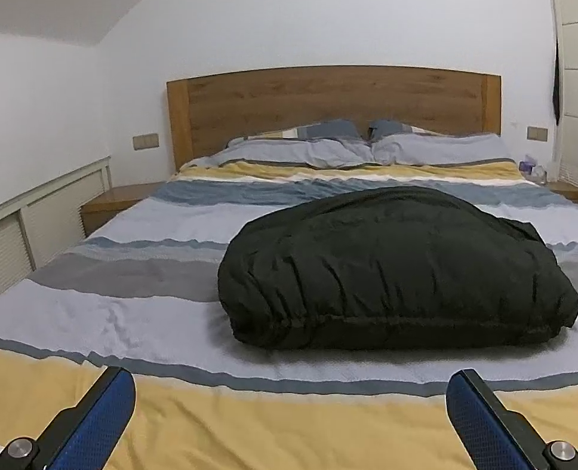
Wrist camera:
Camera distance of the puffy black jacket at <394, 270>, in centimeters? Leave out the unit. 44.7
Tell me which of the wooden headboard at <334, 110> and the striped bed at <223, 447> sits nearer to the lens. striped bed
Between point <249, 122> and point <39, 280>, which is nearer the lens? point <39, 280>
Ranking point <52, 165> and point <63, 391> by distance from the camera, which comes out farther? point <52, 165>
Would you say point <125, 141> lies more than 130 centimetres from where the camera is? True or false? true
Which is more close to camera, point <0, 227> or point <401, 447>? point <401, 447>
